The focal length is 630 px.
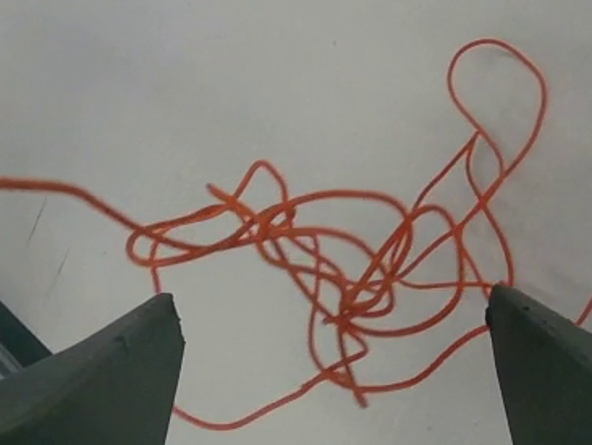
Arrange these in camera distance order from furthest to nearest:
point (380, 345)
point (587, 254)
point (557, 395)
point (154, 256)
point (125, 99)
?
point (125, 99) > point (154, 256) > point (380, 345) > point (587, 254) > point (557, 395)

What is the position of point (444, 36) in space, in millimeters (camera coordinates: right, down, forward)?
(67, -84, 280)

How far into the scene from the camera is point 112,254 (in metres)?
0.381

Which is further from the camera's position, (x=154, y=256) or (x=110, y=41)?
(x=110, y=41)

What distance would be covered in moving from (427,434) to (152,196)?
0.204 metres

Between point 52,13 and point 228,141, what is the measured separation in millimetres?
203

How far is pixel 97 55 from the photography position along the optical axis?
41.8cm

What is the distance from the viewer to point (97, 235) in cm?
39.1

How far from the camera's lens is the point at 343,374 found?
0.283 m

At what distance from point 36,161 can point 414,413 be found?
1.020 feet

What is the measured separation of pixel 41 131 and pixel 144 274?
0.484ft

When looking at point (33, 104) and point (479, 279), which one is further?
point (33, 104)

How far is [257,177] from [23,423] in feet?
0.831

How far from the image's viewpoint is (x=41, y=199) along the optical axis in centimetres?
43.0

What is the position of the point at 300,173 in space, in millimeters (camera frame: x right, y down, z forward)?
(2, -24, 313)

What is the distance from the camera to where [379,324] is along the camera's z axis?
277 mm

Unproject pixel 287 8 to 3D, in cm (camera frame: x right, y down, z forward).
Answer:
(-0.4, -11.2, 33.4)

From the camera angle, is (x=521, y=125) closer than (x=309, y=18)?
Yes

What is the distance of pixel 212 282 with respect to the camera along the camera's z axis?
0.334 meters

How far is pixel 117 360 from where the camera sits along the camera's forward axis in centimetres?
10.8

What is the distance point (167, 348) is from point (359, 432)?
0.163m

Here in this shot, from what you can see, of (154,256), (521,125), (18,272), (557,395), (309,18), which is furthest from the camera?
(18,272)

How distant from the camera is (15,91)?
0.467 m
